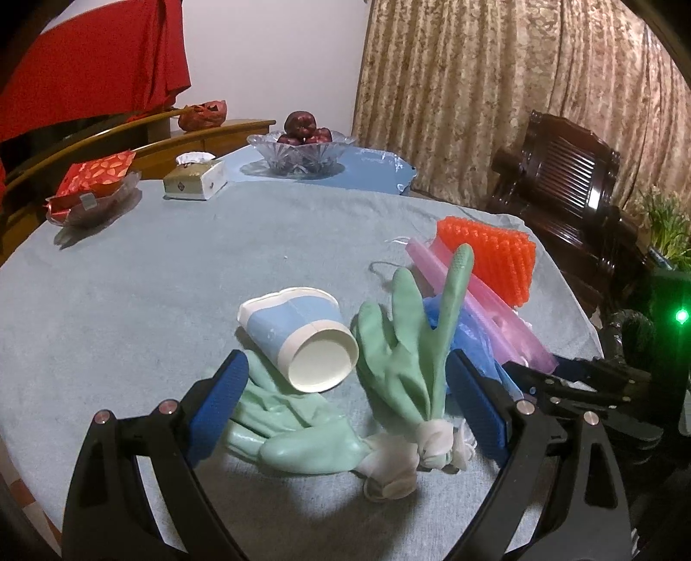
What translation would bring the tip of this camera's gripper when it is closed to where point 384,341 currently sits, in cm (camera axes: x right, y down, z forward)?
(2.6, 0.6, 5.3)

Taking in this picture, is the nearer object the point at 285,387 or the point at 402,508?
the point at 402,508

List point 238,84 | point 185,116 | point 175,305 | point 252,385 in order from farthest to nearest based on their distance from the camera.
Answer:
1. point 238,84
2. point 185,116
3. point 175,305
4. point 252,385

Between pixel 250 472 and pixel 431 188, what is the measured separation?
91.47 inches

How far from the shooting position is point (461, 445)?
130 mm

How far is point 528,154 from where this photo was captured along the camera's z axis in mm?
1278

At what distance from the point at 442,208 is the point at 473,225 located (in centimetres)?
22.0

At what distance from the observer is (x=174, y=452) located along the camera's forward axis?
0.048 meters

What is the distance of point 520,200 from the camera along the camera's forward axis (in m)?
1.293

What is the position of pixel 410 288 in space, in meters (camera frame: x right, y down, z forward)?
(0.046, 0.004, 0.193)

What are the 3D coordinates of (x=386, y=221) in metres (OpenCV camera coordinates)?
(0.058, -0.094, 0.392)

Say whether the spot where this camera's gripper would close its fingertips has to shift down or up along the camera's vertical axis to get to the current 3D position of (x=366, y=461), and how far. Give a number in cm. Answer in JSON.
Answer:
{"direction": "down", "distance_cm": 6.3}

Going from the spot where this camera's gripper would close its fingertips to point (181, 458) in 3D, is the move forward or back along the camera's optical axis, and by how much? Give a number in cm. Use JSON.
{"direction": "back", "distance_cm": 8.4}

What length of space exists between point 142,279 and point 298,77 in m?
2.012

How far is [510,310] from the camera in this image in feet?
0.634

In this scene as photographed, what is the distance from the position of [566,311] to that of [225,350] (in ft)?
1.231

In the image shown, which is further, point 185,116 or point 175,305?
point 185,116

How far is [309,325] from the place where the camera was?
0.512 ft

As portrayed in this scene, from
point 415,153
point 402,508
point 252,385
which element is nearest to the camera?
point 402,508

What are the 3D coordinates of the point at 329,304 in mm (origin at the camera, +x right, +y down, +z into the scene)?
(-14, 16, 203)

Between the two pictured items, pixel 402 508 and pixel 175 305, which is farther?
pixel 175 305

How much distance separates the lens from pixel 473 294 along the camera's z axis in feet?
0.732

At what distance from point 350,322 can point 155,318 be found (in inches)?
7.63

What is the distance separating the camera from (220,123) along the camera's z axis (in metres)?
1.041

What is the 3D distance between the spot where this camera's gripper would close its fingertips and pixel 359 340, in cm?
6.7

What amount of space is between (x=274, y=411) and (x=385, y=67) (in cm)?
259.5

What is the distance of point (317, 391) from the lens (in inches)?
6.67
